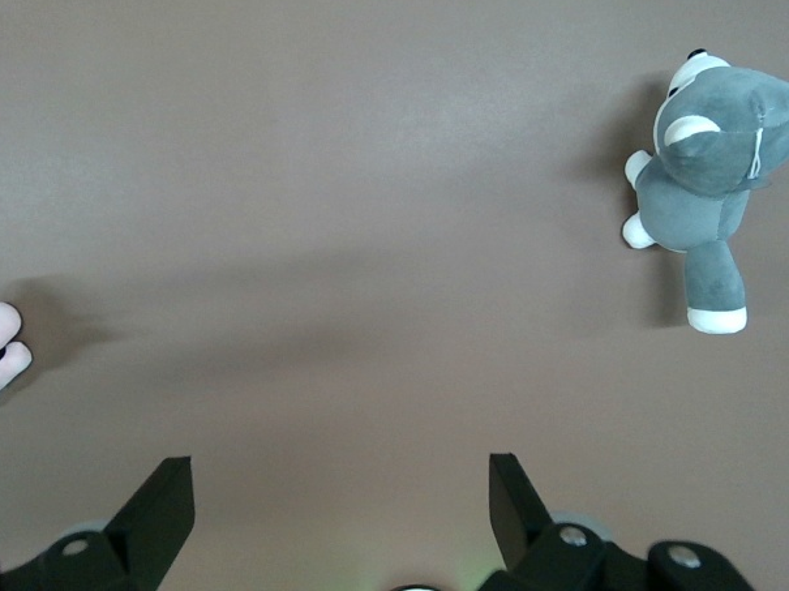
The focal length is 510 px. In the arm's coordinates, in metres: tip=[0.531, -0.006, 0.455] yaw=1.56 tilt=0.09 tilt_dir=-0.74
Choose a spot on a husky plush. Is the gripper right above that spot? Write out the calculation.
Husky plush: at (720, 133)
Where the gripper would land: (384, 261)
Error right in the picture ≈ 0.294 m
Error up in the picture ≈ 0.132 m
Picture right, in the arm's axes = (cos(yaw), sin(yaw)) = (cos(1.56), sin(1.56)) = (0.011, 1.000)
Picture up, in the arm's axes = (-sin(yaw), cos(yaw)) = (-1.000, 0.011)
Move = error right · picture right + error up · picture up = 0.294 · (0.011, 1.000) + 0.132 · (-1.000, 0.011) = (-0.129, 0.295) m
New position = tip + move = (0.531, -0.006) + (-0.129, 0.295) = (0.402, 0.289) m
Length of the move = √((-0.129)² + 0.295²) = 0.322 m
Lined up (within 0.02 m)? 0.322 ≥ 0.02, so no
